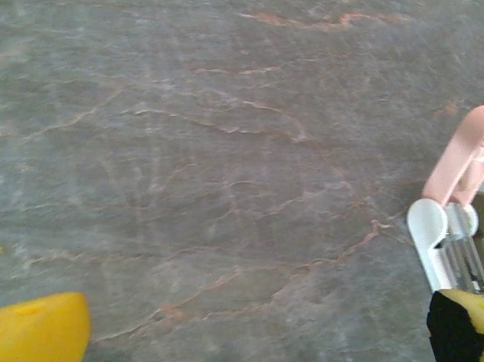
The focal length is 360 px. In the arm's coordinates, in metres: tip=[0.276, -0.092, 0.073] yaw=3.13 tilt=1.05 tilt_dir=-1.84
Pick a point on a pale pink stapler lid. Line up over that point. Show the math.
Pale pink stapler lid: at (483, 134)
Spot straight below the gripper: (194, 340)
Error right in the picture ≈ 0.120 m
Error up in the picture ≈ 0.090 m
Picture right, in the arm's axes = (cos(yaw), sin(yaw)) = (cos(3.13), sin(3.13)) = (-1.000, 0.012)
Picture up, in the arm's axes = (-sin(yaw), cos(yaw)) = (-0.012, -1.000)
Move = error right × picture right + error up × picture up = 0.120 × (-1.000, 0.012) + 0.090 × (-0.012, -1.000) = (-0.121, -0.089) m
Target = tip + move = (0.276, -0.092) + (-0.121, -0.089) = (0.155, -0.181) m
Distance to move = √((-0.121)² + (-0.089)²) = 0.150 m
Already lined up (within 0.02 m)? 0.150 ≥ 0.02, so no
